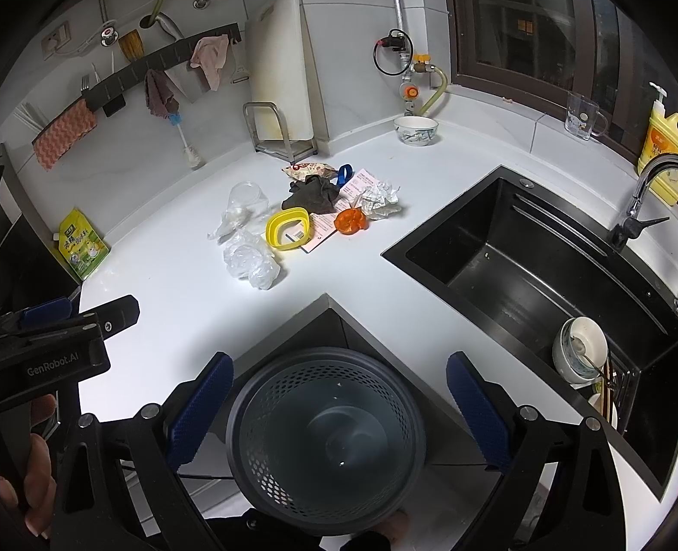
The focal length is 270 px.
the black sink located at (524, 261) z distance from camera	0.538 metres
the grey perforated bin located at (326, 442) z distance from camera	0.483 metres
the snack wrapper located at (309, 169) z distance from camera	0.528 metres
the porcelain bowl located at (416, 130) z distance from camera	0.542 metres
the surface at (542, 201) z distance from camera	0.424 metres
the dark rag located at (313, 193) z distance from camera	0.420 metres
